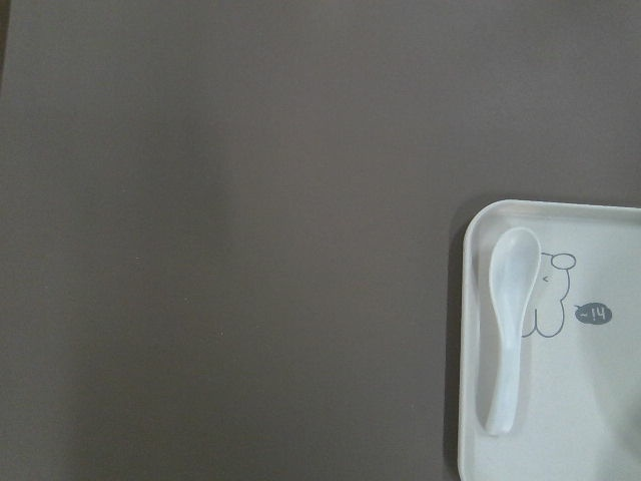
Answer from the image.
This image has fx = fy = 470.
Looking at this photo, what's the depth of the surface at (560, 428)? Give it in centimeters. Format: JSON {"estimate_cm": 33.7}
Camera-to-surface at (57, 51) range? Give it in centimeters. Format: JSON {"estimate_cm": 34.0}
What's the 3D distance the surface at (560, 428) to the surface at (441, 109)? Give it in centimeters. Format: JSON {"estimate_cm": 25.0}
